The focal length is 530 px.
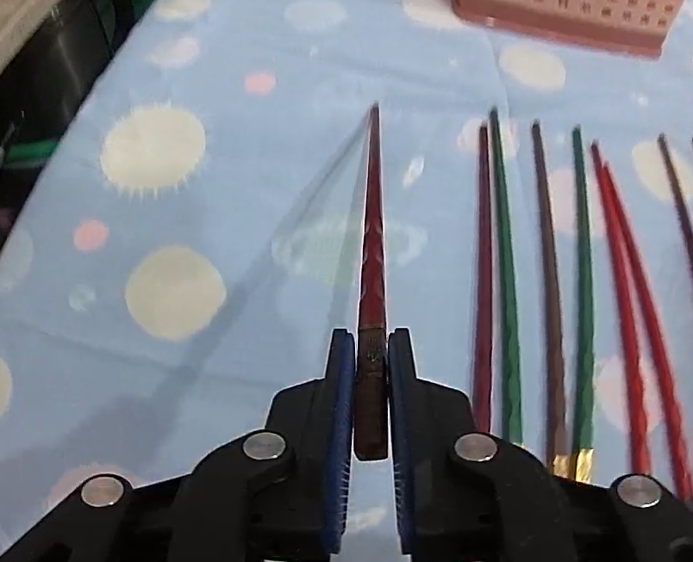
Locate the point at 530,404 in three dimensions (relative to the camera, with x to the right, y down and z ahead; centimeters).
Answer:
(8.1, 5.7, 22.3)

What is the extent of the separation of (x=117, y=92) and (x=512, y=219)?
24.8 centimetres

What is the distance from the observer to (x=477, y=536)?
68 mm

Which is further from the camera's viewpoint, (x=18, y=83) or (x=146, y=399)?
(x=18, y=83)

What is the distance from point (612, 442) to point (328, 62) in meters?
0.273

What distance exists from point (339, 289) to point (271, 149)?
0.092m

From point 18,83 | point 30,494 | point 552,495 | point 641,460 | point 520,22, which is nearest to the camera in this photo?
point 552,495

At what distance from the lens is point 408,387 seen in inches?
3.86

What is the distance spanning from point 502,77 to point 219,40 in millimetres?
194

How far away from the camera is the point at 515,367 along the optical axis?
0.228 m

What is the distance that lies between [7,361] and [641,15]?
0.472 m

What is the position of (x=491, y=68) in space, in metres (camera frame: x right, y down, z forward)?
(0.098, -0.142, 0.326)

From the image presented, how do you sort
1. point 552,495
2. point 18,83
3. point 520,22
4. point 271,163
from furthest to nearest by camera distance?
point 18,83 → point 520,22 → point 271,163 → point 552,495

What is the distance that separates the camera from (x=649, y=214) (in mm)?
277

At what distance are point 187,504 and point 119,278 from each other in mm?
195

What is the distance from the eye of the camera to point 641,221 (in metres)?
0.274

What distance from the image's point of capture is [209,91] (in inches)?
11.73

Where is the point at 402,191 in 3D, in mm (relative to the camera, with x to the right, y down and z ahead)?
(29, -47, 273)

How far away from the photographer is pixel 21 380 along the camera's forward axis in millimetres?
209

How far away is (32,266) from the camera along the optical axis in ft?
0.774

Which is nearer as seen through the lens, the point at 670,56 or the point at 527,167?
the point at 527,167

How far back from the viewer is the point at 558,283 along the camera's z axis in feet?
0.824
